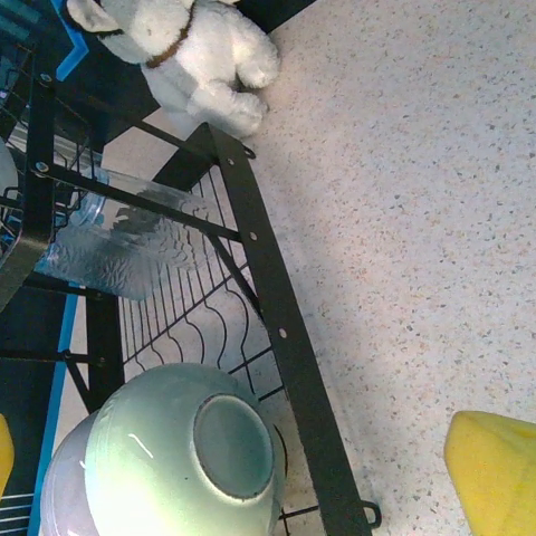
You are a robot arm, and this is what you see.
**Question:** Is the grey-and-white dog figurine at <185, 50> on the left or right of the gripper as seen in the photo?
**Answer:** left

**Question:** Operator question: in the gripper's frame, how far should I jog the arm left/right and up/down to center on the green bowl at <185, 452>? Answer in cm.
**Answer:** 2.3 to the left / 14.8 down

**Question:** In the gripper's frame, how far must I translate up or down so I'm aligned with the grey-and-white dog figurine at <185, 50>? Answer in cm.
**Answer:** 7.9 up

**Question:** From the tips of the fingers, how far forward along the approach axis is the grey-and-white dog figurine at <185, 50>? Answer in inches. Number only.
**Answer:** 16.8

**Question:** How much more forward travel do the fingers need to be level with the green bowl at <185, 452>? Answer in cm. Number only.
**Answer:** 12.5

